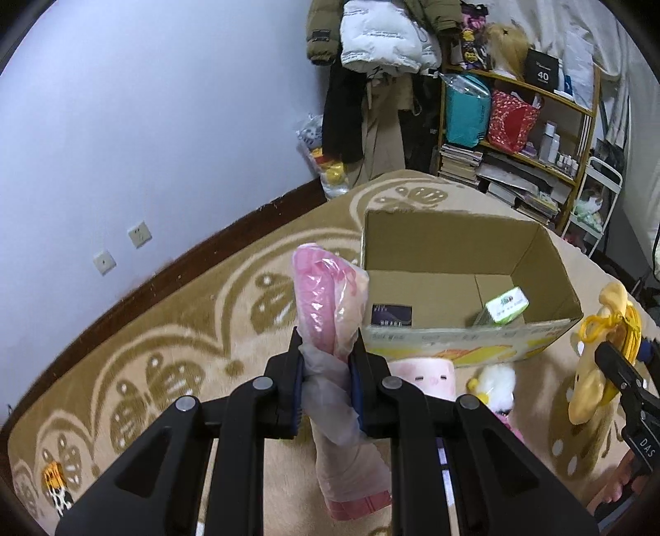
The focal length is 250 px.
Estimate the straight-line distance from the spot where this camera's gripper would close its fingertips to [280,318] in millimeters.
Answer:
214

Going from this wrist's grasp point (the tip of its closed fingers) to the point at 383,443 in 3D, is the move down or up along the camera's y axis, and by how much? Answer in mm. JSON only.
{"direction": "down", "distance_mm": 139}

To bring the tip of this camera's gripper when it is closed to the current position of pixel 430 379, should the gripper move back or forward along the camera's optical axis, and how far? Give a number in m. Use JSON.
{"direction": "forward", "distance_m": 0.076}

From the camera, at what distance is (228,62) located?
72.3 cm

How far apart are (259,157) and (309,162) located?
1.028 feet

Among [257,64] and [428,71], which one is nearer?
[428,71]

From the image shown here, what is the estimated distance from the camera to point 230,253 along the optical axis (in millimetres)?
1226

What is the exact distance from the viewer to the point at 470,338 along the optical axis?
18.7cm

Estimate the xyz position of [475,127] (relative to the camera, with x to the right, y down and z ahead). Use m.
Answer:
(0.622, -0.595, 0.811)

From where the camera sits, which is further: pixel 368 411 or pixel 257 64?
pixel 257 64

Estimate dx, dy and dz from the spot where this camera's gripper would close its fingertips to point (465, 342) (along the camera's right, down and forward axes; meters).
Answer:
(0.123, 0.030, 0.065)

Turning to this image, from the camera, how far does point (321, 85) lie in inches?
42.17

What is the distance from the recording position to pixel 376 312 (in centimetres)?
28.8

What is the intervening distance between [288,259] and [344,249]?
0.094m

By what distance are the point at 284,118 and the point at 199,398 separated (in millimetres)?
1193

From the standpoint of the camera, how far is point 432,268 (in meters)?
0.338

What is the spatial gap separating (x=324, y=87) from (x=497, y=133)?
2.892 feet

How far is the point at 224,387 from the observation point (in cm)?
25.8

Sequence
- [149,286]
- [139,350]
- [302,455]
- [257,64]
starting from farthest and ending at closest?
1. [149,286]
2. [257,64]
3. [139,350]
4. [302,455]

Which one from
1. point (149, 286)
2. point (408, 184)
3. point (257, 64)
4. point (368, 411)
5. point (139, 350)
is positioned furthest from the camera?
point (149, 286)

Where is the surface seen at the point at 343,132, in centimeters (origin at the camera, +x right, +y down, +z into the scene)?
(7.4, -60.7, 101.2)

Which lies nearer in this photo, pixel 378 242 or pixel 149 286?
pixel 378 242

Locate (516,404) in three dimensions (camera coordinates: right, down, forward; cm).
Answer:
(22.8, 16.2, 21.0)

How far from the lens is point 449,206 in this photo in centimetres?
48.0

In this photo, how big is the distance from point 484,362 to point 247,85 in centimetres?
120.1

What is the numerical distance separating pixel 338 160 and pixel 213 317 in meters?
1.019

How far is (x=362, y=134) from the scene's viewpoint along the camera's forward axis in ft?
3.430
